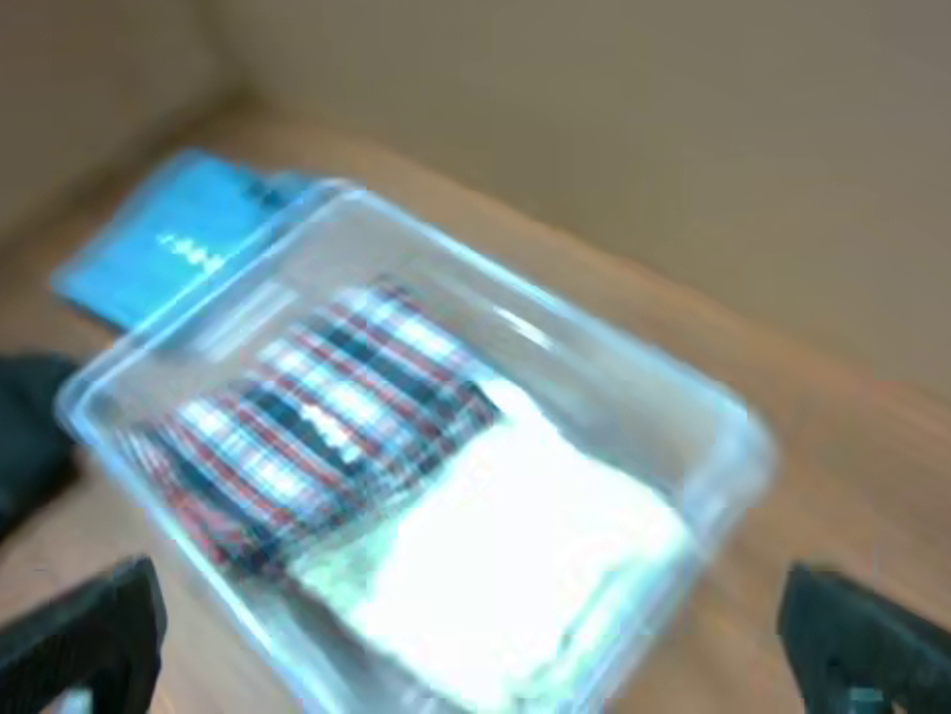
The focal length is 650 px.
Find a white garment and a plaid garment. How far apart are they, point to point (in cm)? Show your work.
White garment: pixel (482, 588), depth: about 42.2 cm
Plaid garment: pixel (276, 459), depth: about 43.1 cm
Difference in the image plane: about 16.1 cm
Depth difference = 43.1 - 42.2 = 0.9 cm
Distance = sqrt(difference in the image plane^2 + depth difference^2) = sqrt(16.1^2 + 0.9^2) = 16.1 cm
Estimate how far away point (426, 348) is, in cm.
48.3
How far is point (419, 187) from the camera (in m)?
0.724
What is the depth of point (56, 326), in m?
0.674
